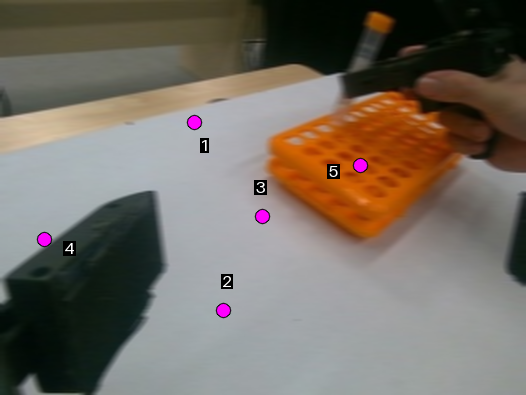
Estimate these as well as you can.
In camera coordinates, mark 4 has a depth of 11 in.
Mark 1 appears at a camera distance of 17 in.
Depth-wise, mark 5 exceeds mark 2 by 3 in.
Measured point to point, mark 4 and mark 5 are 10 in apart.
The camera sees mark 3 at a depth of 12 in.
